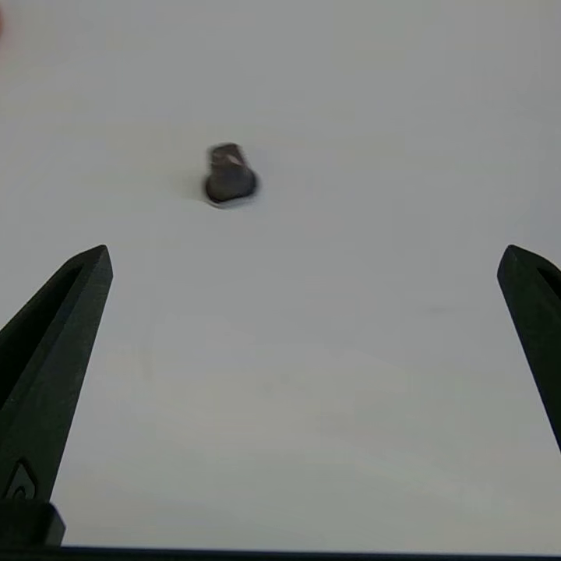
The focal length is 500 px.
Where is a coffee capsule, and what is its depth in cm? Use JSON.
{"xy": [228, 175], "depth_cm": 28.1}
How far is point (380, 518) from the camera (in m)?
0.205
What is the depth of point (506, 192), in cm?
30.0
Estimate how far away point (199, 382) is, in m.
0.240
